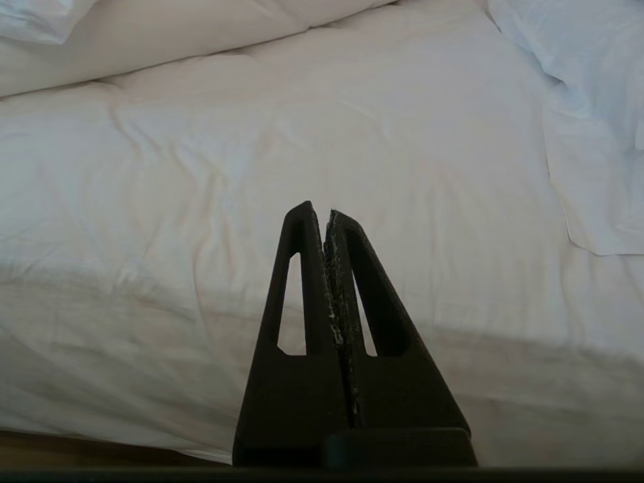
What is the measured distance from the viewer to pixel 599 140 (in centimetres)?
42.1

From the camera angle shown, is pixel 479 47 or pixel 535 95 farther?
pixel 479 47

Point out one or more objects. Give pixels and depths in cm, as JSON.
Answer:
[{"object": "bare sheet", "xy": [331, 134], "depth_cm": 42.9}]

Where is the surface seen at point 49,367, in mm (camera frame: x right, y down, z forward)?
(-230, 107, 349)

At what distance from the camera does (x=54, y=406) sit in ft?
1.28

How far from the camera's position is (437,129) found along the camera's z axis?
1.454ft

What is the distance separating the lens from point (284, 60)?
0.58 meters

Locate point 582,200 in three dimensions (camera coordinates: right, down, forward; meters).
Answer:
(0.211, -0.033, 0.367)

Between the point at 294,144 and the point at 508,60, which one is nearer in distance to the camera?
the point at 294,144

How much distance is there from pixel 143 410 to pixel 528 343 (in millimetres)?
320

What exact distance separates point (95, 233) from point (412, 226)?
24.4 cm

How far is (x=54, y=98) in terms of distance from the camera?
0.46 meters

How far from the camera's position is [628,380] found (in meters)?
0.32

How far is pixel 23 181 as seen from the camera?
0.35 metres

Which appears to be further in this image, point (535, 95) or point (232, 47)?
point (232, 47)

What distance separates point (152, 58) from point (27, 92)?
0.481ft

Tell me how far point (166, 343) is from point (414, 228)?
0.21 meters

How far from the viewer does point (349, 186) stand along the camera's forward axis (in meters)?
0.37
